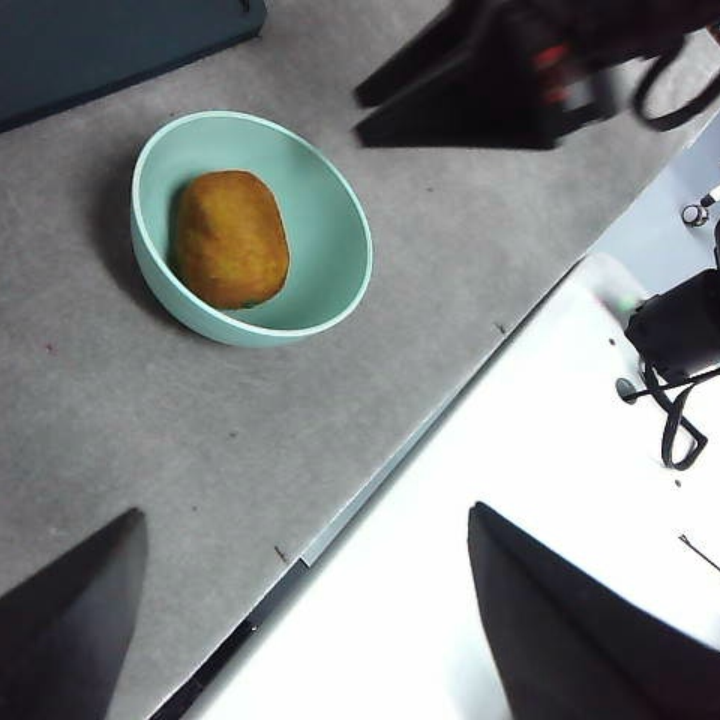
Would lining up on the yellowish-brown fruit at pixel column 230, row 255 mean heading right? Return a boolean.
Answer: False
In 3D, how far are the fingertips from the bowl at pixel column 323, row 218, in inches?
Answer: 10.4
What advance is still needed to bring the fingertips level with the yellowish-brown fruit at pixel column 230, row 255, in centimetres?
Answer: 20.7
